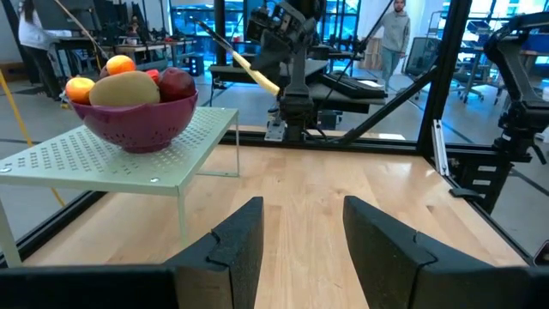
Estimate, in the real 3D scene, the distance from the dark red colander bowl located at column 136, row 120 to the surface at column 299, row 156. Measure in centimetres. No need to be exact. 49 centimeters
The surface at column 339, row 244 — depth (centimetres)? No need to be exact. 44 centimeters
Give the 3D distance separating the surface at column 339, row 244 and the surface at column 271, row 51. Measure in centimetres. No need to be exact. 36 centimeters
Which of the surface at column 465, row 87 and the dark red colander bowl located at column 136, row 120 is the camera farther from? the surface at column 465, row 87
